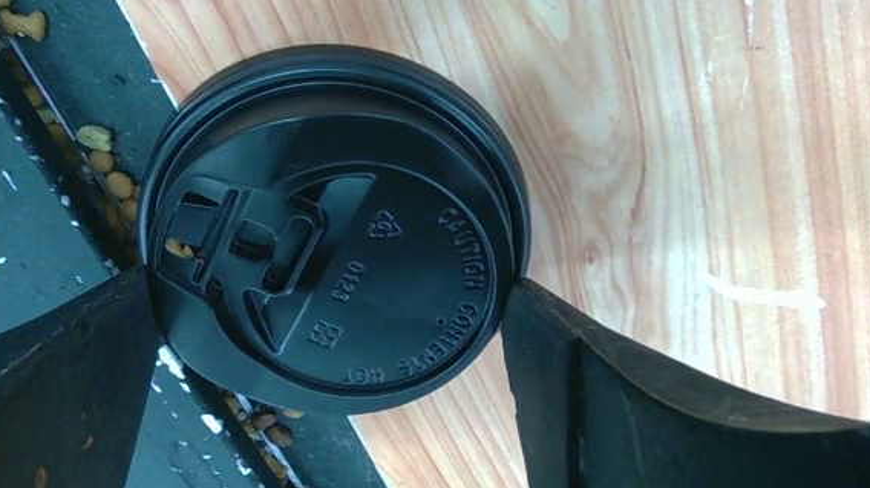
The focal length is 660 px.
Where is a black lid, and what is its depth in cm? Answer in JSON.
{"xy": [333, 227], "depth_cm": 13.6}
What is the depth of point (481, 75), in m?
0.139
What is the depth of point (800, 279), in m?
0.159
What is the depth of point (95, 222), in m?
0.162
